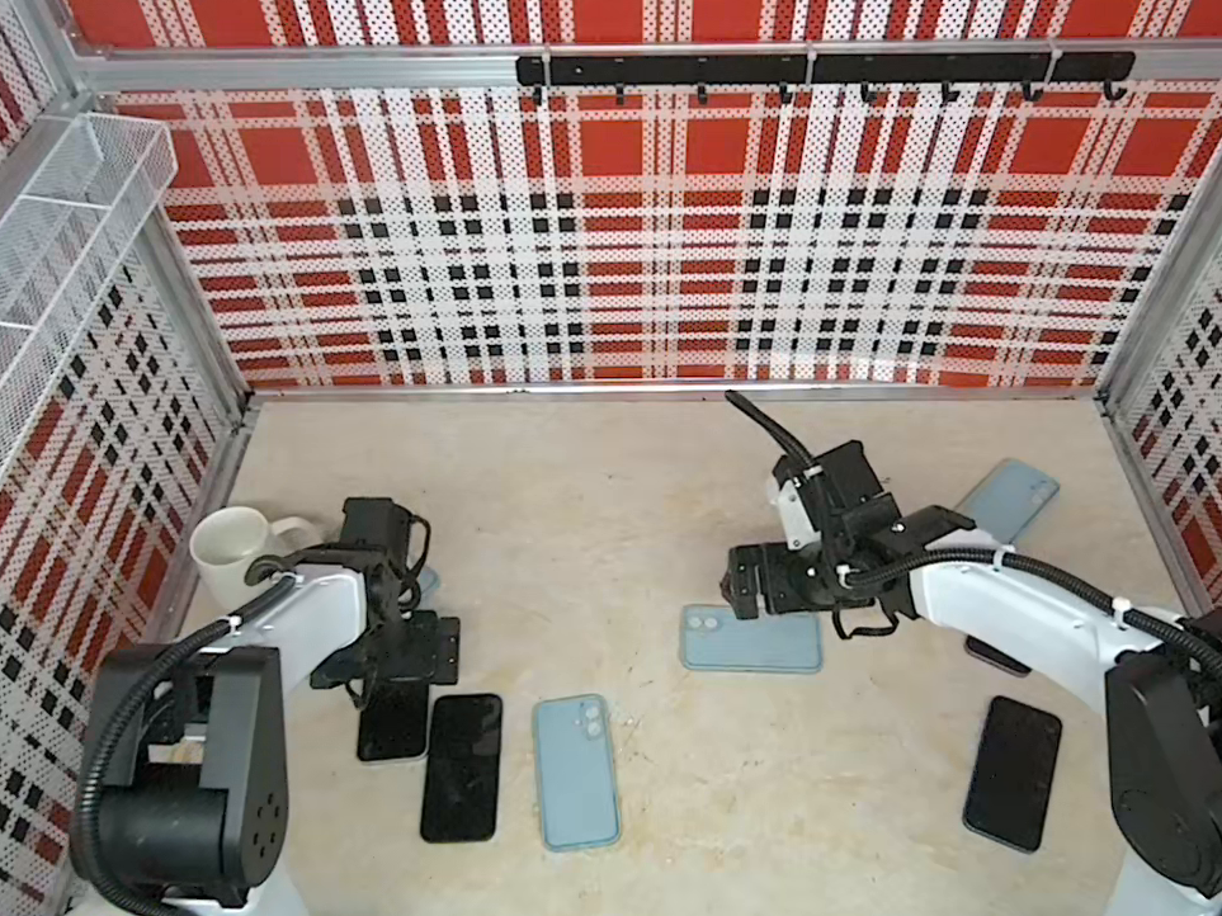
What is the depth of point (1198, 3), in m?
0.882
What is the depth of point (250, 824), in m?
0.488
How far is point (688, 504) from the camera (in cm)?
112.6
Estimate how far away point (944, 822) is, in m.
0.880
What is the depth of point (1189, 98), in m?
0.955
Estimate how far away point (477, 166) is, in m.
1.024
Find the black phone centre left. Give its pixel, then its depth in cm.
(466, 730), 92.9 cm
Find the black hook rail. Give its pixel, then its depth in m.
(1027, 71), 0.897 m
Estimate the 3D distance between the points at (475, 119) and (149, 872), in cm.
77.0
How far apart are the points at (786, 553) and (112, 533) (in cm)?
72.1
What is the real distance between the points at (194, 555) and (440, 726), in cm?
31.8
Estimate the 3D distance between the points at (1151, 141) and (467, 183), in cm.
74.4
